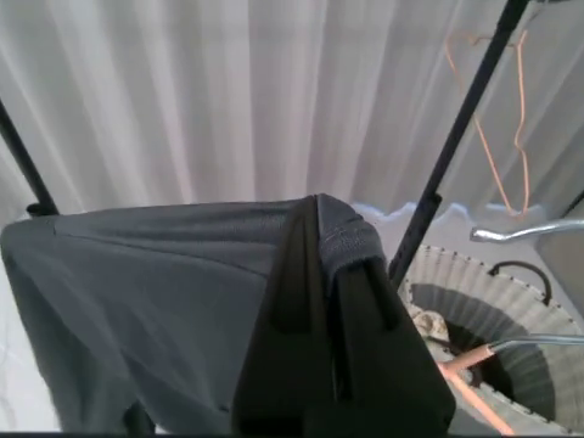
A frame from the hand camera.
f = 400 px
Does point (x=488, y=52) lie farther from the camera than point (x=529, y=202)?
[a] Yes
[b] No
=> b
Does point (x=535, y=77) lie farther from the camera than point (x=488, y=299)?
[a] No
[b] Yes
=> b
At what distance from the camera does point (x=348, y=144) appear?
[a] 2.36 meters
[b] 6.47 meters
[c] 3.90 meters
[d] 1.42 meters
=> d
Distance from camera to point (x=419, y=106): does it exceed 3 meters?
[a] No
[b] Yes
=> a
